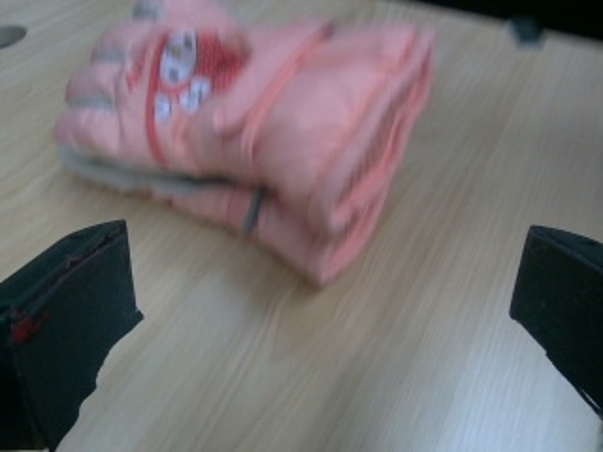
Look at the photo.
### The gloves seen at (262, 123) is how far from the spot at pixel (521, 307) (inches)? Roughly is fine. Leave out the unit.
5

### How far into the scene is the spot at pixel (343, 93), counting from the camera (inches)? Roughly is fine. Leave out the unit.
7

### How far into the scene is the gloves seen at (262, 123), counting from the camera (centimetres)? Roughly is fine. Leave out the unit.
18

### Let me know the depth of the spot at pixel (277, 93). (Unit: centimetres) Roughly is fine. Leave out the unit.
18

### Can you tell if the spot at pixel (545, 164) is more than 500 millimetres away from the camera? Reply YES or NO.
NO

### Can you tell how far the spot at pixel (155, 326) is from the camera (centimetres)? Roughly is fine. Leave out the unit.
19

